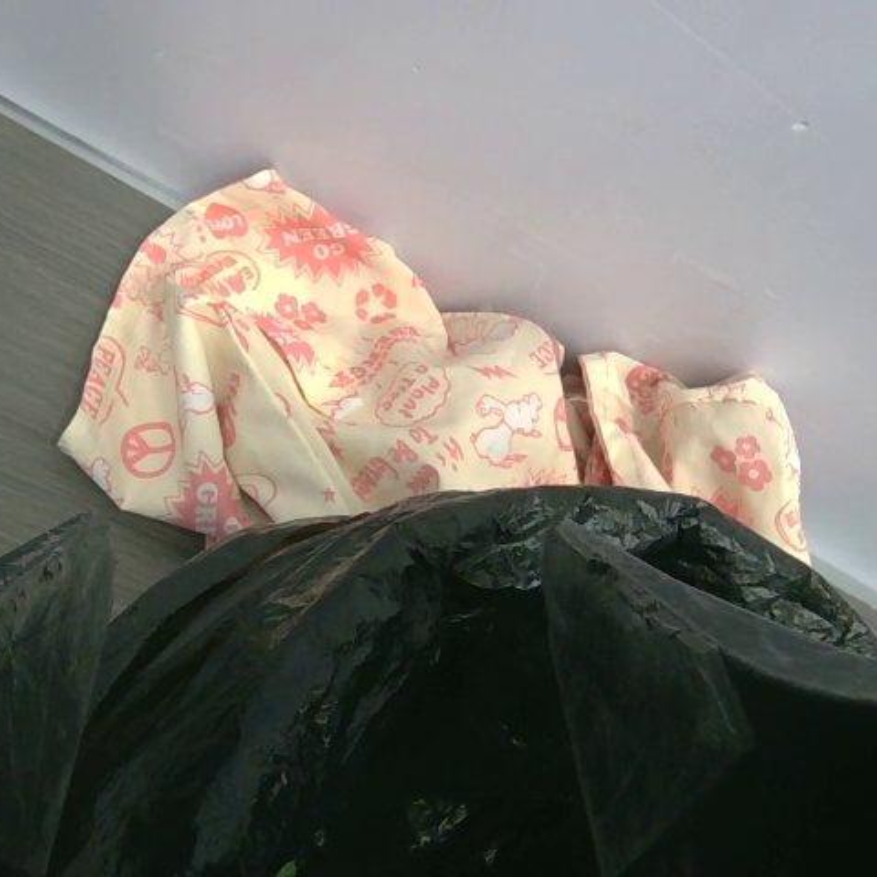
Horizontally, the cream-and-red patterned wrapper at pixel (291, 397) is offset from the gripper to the left.
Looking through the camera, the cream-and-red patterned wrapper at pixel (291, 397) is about three hundred eighty-four millimetres away.
